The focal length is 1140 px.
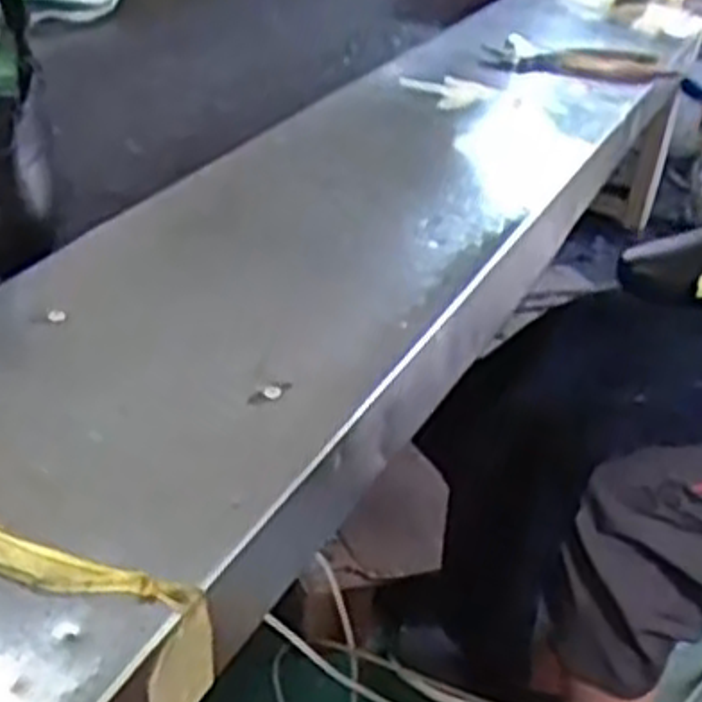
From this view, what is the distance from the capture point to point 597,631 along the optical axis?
0.979 metres

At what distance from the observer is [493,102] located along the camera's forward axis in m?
1.062

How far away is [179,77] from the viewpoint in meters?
1.106

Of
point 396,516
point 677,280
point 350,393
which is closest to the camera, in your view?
point 350,393

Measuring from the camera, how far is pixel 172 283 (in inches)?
26.22

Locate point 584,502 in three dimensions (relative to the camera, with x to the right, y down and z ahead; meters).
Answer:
(0.188, 0.122, 0.913)

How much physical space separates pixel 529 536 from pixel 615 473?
140mm

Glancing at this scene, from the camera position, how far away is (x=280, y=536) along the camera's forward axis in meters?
0.833

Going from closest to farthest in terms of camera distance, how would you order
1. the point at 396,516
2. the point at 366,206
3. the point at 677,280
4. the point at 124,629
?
1. the point at 124,629
2. the point at 366,206
3. the point at 677,280
4. the point at 396,516

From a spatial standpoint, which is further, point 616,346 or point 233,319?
point 616,346

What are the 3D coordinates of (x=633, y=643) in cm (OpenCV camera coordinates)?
(24.4, 25.3, 97.7)

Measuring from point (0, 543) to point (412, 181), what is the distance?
0.446 m

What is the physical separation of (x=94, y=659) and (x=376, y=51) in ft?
3.165

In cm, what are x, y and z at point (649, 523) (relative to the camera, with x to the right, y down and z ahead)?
(23.9, 13.8, 90.6)

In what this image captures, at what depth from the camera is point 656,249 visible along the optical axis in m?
0.945

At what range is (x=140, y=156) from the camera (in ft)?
3.004

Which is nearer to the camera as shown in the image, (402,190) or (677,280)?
(402,190)

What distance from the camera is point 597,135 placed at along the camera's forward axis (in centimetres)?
106.4

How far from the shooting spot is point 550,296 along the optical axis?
7.247ft

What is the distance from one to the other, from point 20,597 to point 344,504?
0.391 meters

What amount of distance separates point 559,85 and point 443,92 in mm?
157

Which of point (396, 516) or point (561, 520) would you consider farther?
point (396, 516)

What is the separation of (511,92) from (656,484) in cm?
42.3
